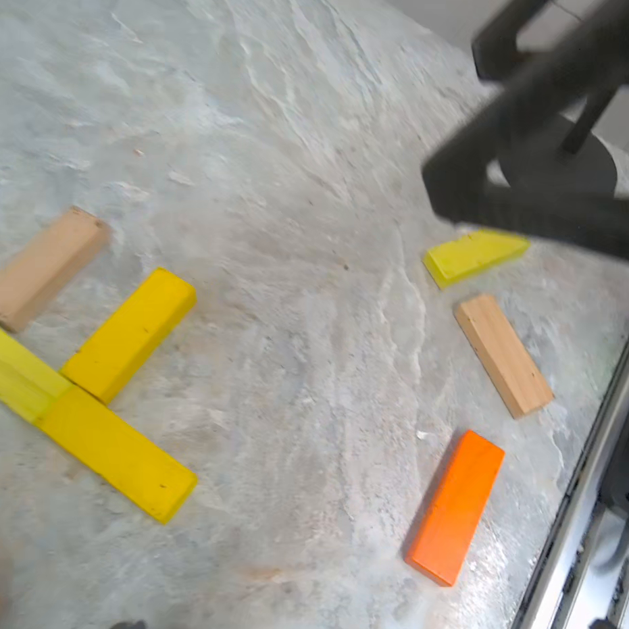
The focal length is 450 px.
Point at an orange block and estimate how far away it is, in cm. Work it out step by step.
Position in the image: (437, 552)
Opposite edges: (427, 574), (489, 442)
Size in pixels = √((489 − 427)² + (574 − 442)²) = 146 px
Physical size ≈ 8.9 cm
Depth = focal length × physical size ÷ size in pixels = 450 × 8.9 ÷ 146 = 27.4 cm
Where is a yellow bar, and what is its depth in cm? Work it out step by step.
Position in the image: (81, 422)
Opposite edges: (54, 403), (182, 502)
Size in pixels = √((182 − 54)² + (502 − 403)²) = 162 px
Physical size ≈ 9.2 cm
Depth = focal length × physical size ÷ size in pixels = 450 × 9.2 ÷ 162 = 25.6 cm
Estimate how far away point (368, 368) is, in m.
0.319
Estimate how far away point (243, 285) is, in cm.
32.6
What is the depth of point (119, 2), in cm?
42.4
